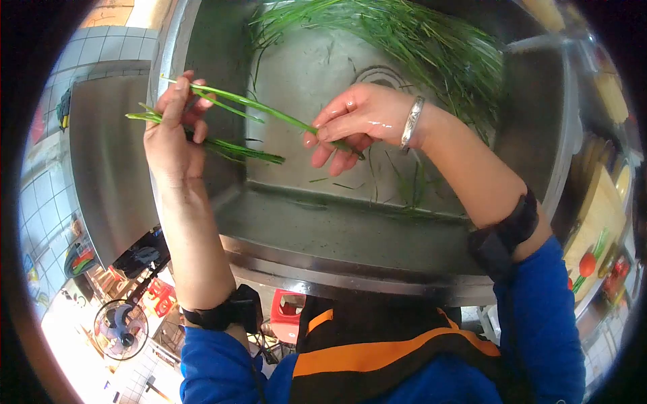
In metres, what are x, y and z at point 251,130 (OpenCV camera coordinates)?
(-0.158, -0.157, 0.350)

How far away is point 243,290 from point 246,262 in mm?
48

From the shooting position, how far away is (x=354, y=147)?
21.1cm

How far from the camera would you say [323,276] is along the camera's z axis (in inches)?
10.19

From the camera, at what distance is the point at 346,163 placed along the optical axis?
0.210 metres

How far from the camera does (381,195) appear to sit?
1.224 feet

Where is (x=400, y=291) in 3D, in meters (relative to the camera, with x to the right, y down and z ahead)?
(0.091, 0.108, 0.260)

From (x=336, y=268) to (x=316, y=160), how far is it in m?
0.135

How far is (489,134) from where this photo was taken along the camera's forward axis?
28.1 cm

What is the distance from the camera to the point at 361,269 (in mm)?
252

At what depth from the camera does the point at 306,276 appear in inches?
10.27

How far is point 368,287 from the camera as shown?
0.259 meters

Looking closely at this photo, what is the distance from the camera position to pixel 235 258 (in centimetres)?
26.6

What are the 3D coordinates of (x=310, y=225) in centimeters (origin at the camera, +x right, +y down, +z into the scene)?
(-3.7, 2.0, 31.6)
